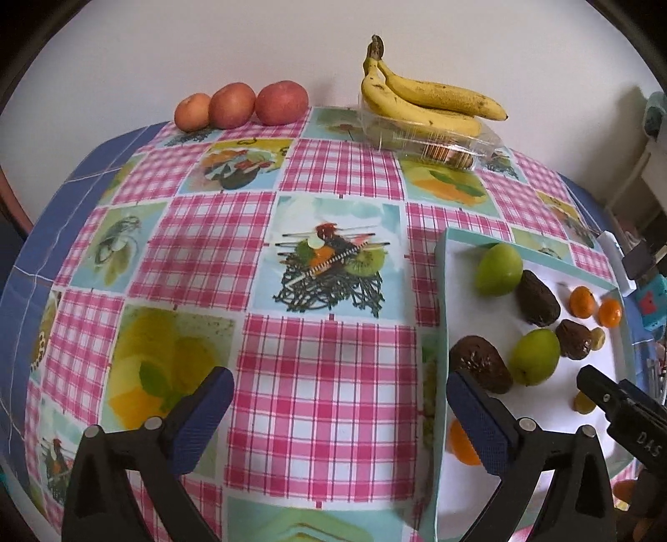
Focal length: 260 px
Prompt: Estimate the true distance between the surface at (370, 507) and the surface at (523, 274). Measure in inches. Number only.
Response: 8.7

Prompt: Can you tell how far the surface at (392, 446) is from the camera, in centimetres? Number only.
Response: 13.9

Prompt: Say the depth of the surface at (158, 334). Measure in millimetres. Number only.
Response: 161

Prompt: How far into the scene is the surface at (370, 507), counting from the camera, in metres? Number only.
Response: 0.118

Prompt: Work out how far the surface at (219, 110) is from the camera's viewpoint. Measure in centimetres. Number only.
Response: 27.4

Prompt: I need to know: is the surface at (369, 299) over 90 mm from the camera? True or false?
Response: True.

